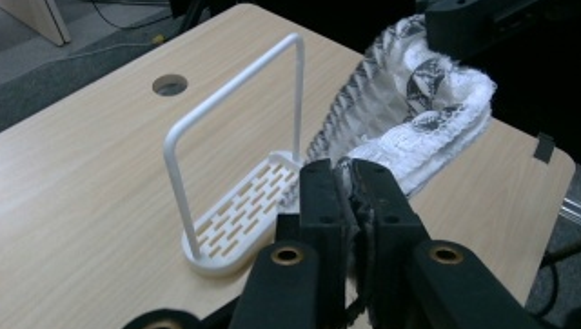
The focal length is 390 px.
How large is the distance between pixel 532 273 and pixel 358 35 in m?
1.13

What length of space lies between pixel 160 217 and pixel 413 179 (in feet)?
1.21

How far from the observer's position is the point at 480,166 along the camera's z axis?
1.634 feet

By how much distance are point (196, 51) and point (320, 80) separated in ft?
0.66

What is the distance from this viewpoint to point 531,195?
1.550ft

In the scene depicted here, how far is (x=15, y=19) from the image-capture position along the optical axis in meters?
1.80

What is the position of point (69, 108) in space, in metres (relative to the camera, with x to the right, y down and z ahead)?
(-0.290, -0.074, 0.529)

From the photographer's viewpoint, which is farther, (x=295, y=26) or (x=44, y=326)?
(x=295, y=26)

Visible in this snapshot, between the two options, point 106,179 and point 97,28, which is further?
point 97,28

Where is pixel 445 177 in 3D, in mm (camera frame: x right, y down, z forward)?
(195, 16, 483)

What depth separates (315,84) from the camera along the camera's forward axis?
57.9cm

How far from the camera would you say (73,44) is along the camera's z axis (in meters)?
1.68

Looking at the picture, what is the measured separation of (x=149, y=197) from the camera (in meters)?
0.44

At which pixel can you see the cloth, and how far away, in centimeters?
(416, 119), 12.9 centimeters

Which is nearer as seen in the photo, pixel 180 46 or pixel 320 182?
pixel 320 182

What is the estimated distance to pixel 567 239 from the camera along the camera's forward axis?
1234mm

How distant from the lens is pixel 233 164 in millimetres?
478

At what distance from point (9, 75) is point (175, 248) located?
1551 millimetres
